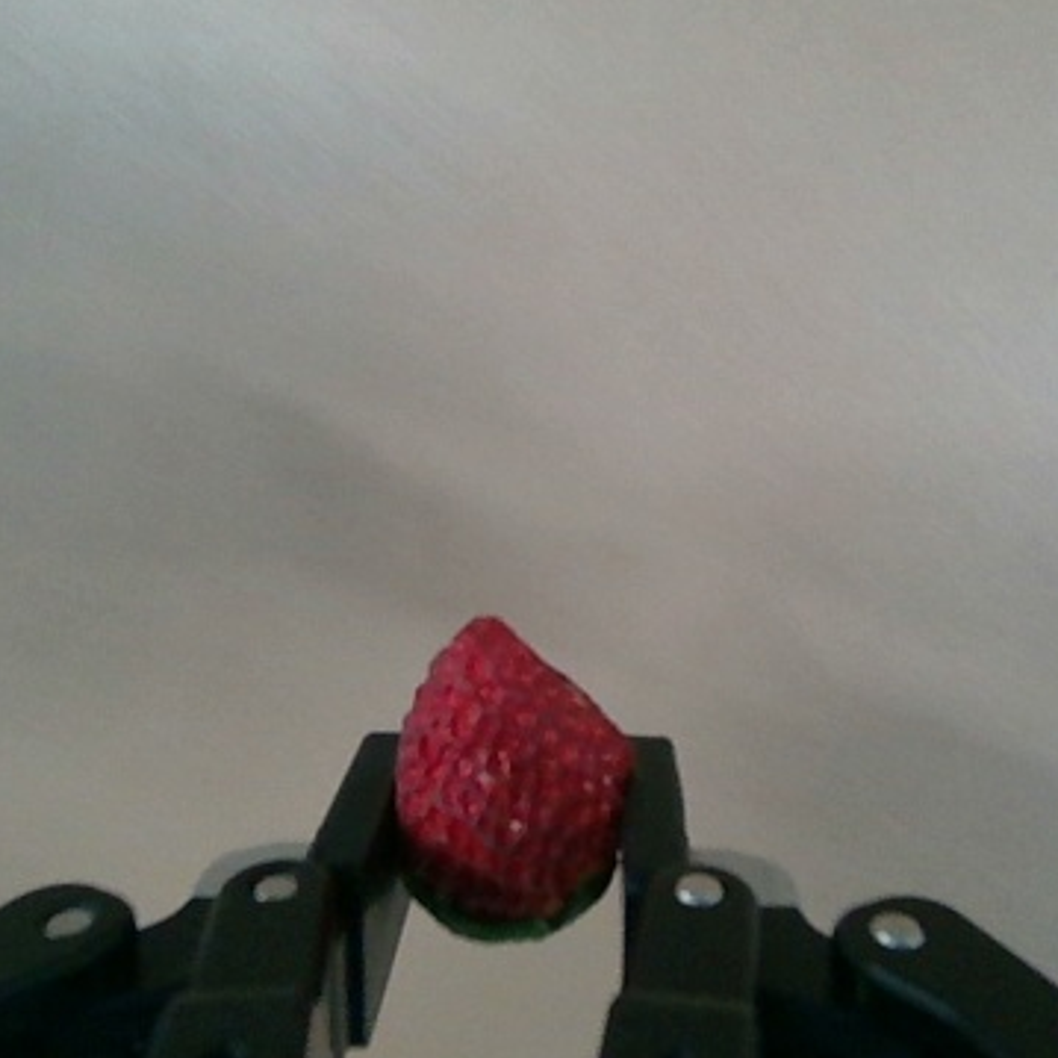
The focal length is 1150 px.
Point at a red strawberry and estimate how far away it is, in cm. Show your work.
Position in the image: (508, 767)
Opposite edges: (416, 892), (585, 695)
Apparent span = sqrt((585 - 416)^2 + (892 - 695)^2) = 260 px
Physical span ≈ 3.1 cm
Depth = focal length * physical span / apparent span = 1150 * 3.1 / 260 = 13.7 cm
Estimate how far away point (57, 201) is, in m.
0.246
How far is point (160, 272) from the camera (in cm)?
24.5
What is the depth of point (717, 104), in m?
0.228
